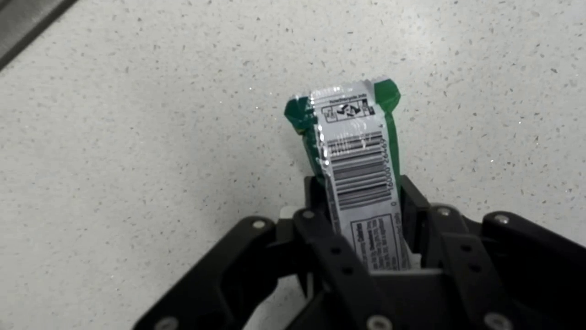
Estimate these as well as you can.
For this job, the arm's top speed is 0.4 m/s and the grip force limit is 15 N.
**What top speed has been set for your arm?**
0.4 m/s

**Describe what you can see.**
A black gripper holds a small green and white wrapped package with a barcode on it, above a pale speckled surface.

**Pixel column 20, row 148 is how far from the candy bar at column 359, row 165?**
about 0.28m

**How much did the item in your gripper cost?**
I can't tell its price from this photo.

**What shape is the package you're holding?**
Long and roughly rectangular

**Estimate how far from the lens pixel column 135, row 143 is.**
about 0.26m

**How far away from the viewer does the candy bar at column 359, row 165 sit?**
about 0.15m

**Tell me how far into the scene pixel column 178, row 223 sits, measured from the camera.**
about 0.27m

